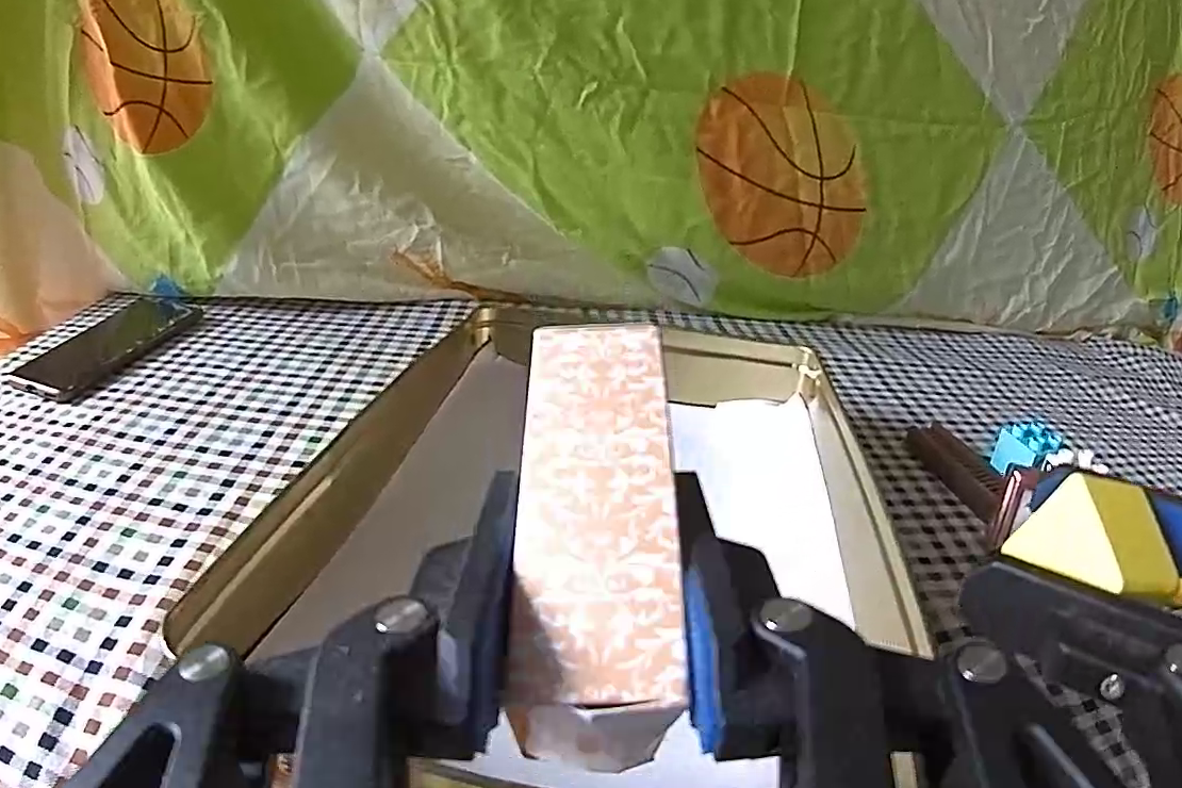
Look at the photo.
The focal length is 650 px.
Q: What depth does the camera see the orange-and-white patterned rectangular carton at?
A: In this image, the depth of the orange-and-white patterned rectangular carton is roughly 9.9 cm.
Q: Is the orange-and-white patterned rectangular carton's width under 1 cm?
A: nope
